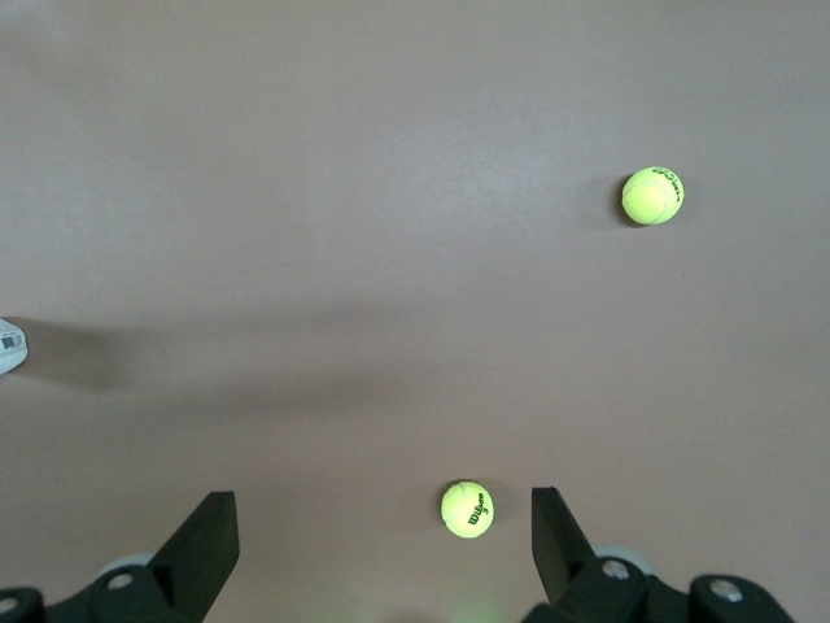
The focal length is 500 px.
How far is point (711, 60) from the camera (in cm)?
59.8
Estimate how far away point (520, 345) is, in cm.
65.7
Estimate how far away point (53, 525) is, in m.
0.695
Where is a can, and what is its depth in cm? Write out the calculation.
Position in the image: (7, 348)
Opposite edges: (14, 325), (14, 369)
Apparent size = 369 - 325 = 44 px
True size ≈ 5.7 cm
Depth = focal length · true size / apparent size = 500 · 5.7 / 44 = 64.8 cm
